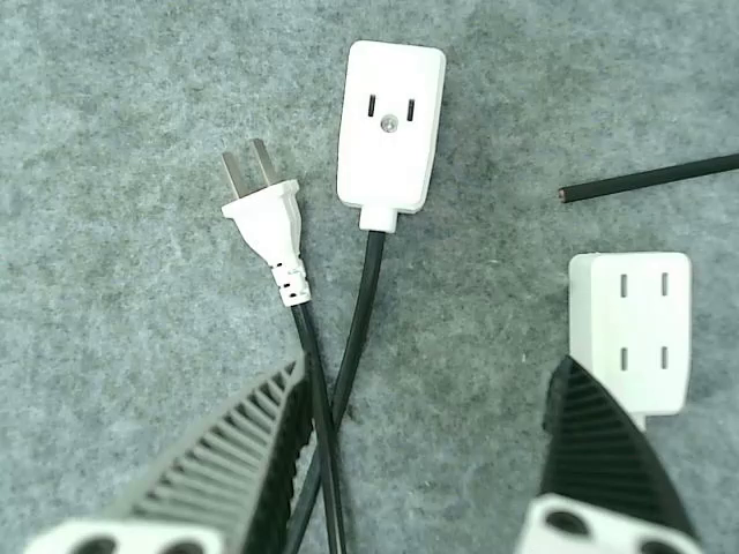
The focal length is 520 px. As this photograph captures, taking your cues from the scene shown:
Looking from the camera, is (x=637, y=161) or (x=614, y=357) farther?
(x=637, y=161)

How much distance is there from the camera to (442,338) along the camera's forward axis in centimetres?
16.2

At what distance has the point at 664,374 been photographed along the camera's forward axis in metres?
0.15

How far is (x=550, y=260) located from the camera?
16.4cm

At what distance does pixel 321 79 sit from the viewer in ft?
0.55

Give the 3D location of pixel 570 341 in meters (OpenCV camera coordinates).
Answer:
(0.065, 0.022, 0.159)

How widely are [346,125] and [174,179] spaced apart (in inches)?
2.27

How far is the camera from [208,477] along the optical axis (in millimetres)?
83

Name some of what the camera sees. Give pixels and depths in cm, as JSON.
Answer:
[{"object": "single white socket", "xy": [392, 121], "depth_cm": 14.7}, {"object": "loose white two-prong plug", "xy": [263, 212], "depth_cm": 15.0}, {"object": "white double socket", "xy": [629, 329], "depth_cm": 14.6}]

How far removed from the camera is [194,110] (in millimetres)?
165

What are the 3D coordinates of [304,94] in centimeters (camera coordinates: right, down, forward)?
(-1.7, -5.5, 16.6)

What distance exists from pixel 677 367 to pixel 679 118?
3.14 inches

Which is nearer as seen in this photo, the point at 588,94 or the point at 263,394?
the point at 263,394

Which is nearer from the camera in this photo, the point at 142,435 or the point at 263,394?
the point at 263,394

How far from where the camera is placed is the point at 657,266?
14.5 centimetres

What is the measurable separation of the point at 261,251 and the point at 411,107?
0.194 ft

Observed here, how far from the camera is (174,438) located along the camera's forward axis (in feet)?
0.52

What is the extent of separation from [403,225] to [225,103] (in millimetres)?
68
